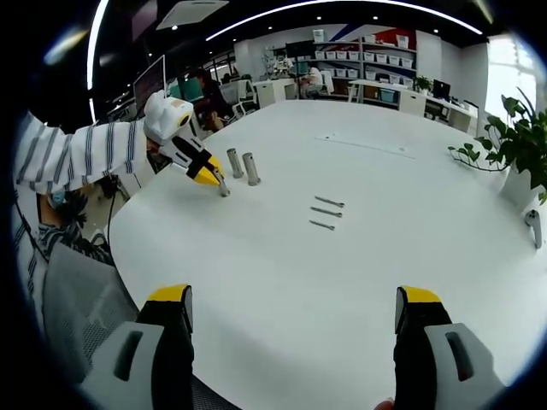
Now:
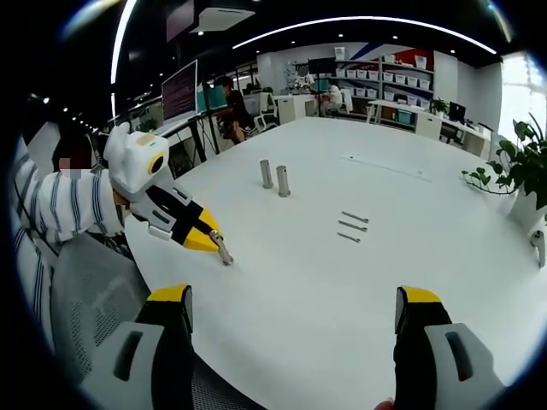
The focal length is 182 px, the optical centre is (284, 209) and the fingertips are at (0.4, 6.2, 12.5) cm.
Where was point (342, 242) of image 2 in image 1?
[315, 231]
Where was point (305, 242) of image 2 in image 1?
[275, 233]
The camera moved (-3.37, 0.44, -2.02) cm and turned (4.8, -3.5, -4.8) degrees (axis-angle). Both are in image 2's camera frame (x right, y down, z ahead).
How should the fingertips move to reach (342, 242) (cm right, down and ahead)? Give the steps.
Same point in image 1: (315, 231)
Lens distortion: too large to triangulate
Depth: about 26.8 cm
Right of the camera: about 9.0 cm
Down from the camera: about 5.3 cm
Offset = (right, down, depth) - fingertips = (9.0, 5.3, 26.8) - (0.4, 6.2, 12.5) = (8.6, -0.9, 14.3) cm
Between the fingers? no
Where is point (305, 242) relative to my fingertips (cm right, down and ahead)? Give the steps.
Same point in image 1: (275, 233)
Lens distortion: small
Corrected for the turn = (275, 233) rotated by (-4.8, 3.5, 4.8) degrees = (283, 248)
Shift in x = 283 - 305 = -22 px
Pixels from centre = 283 - 284 = -1 px
Depth = (focal length * move right - pixels from centre * move ahead) / shift = (182 * (-3.37) - (-1) * (-2.02)) / (-22) = (-613.34 - 2.02) / (-22) = -615.36 / (-22) = 28.0 cm
Right of the camera = (x - centre x) * depth / focal length = (305 - 284) * 28.0 / 182 = 3.2 cm
Down from the camera = (y - centre y) * depth / focal length = (242 - 209) * 28.0 / 182 = 5.1 cm
Offset = (right, down, depth) - fingertips = (3.2, 5.1, 28.0) - (0.4, 6.2, 12.5) = (2.8, -1.1, 15.5) cm
Between the fingers? no
